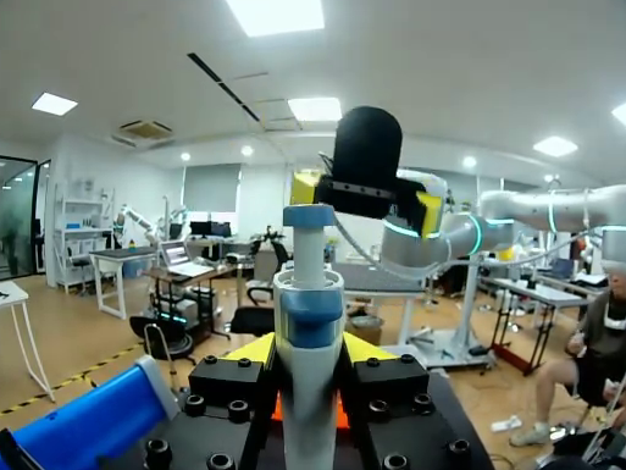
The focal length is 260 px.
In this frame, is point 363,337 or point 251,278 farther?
point 251,278

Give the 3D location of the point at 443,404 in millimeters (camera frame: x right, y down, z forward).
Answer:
(335, 428, 492)

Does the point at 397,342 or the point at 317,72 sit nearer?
the point at 317,72

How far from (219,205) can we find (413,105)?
15.093 feet

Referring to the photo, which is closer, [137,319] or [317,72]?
[137,319]

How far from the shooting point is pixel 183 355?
3.944ft

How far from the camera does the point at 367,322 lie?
2.239 metres

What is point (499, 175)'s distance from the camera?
4.642 metres

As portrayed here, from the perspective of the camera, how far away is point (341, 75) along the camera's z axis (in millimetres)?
2157

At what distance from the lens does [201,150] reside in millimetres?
4447

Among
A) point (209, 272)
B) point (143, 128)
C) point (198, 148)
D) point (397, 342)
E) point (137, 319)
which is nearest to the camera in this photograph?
point (137, 319)

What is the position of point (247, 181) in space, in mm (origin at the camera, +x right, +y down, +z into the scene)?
(-1462, -1199, 5565)

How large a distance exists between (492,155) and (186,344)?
4807 mm

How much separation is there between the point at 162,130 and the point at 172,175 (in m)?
2.507

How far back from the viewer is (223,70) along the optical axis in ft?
6.583

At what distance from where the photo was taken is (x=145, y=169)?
4.639m

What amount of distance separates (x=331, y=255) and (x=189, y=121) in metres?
3.017

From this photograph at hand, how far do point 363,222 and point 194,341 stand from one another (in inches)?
157.90

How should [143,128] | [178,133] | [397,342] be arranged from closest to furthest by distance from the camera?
1. [397,342]
2. [143,128]
3. [178,133]

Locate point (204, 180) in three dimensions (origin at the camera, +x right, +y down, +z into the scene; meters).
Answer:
(-2.580, -1.317, 5.704)

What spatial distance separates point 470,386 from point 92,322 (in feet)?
12.390

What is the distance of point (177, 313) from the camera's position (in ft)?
7.548

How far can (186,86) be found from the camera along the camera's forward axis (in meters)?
2.203
